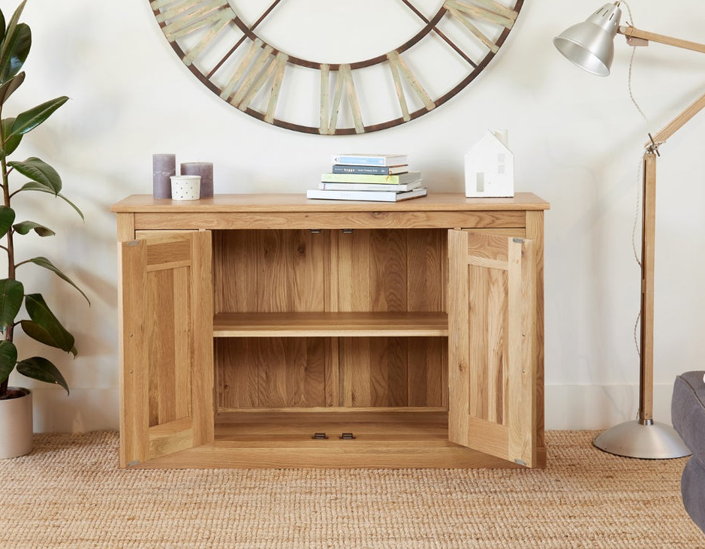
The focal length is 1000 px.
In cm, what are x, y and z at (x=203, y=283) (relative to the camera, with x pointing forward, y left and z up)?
(300, 45, -3)

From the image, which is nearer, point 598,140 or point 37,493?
point 37,493

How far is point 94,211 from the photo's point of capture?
3.40 m

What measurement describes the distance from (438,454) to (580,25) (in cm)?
134

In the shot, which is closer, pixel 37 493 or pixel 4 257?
pixel 37 493

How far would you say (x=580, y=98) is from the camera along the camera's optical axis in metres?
3.39

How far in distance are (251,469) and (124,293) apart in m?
0.68

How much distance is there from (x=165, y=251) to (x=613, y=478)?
1469 millimetres

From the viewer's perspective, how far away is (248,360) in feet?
11.2

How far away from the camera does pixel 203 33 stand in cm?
332

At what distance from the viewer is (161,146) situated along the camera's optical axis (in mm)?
3384

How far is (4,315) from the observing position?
2929 millimetres

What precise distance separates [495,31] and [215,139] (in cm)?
100

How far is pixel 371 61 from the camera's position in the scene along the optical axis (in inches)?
131

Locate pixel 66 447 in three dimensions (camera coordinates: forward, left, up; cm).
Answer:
(325, 94, -57)

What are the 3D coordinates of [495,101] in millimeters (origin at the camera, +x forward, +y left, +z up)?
(3388, -480, 580)

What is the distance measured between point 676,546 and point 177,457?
1.46 m

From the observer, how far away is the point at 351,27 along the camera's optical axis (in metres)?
3.34

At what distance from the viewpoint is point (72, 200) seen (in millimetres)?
3388

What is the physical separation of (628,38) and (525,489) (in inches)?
55.3
